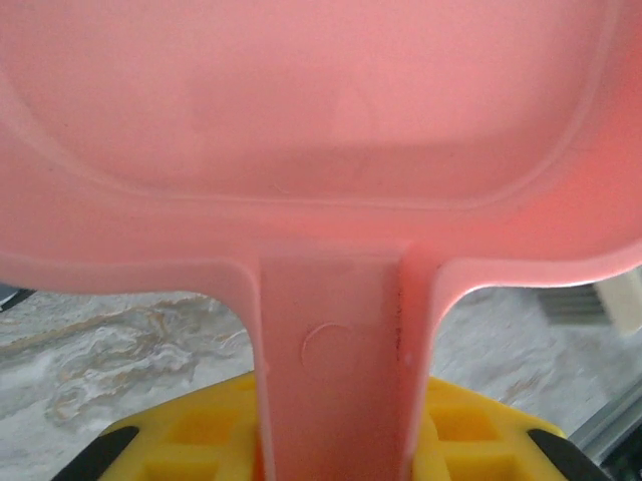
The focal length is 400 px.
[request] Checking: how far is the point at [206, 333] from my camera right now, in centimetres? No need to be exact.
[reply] ~33 centimetres
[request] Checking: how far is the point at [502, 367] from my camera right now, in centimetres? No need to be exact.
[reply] ~43 centimetres
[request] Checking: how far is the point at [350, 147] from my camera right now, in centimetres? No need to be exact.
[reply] ~8 centimetres
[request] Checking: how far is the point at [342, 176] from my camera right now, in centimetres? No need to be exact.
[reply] ~9 centimetres
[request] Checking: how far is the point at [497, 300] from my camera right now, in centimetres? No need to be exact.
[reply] ~44 centimetres
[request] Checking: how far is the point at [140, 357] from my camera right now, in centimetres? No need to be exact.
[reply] ~31 centimetres
